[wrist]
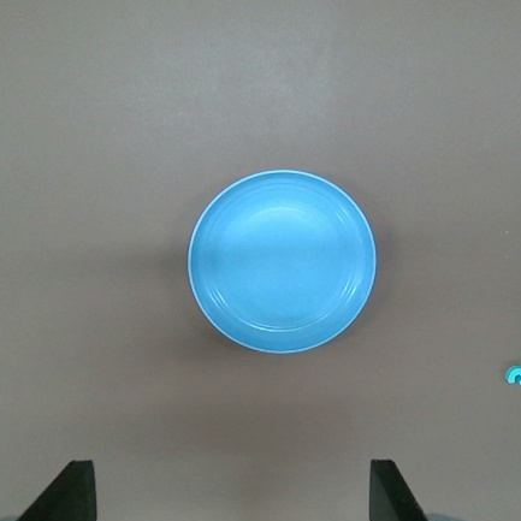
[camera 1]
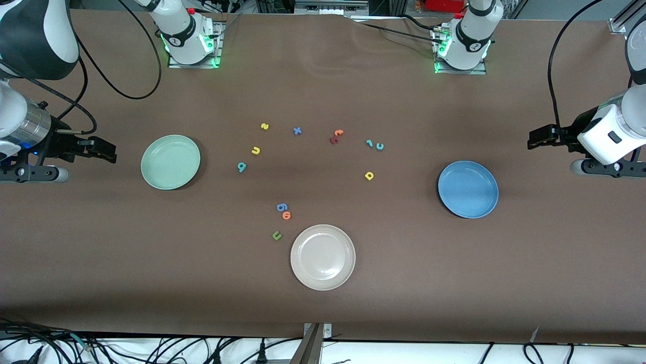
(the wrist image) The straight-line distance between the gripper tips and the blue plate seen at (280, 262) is 362 mm.
